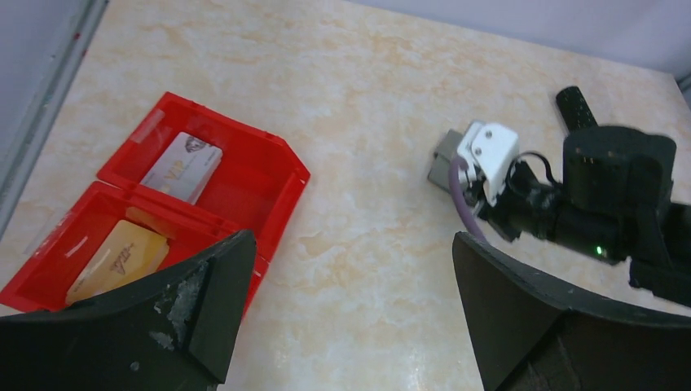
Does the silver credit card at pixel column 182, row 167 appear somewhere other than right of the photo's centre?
yes
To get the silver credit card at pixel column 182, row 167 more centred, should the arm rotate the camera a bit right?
no
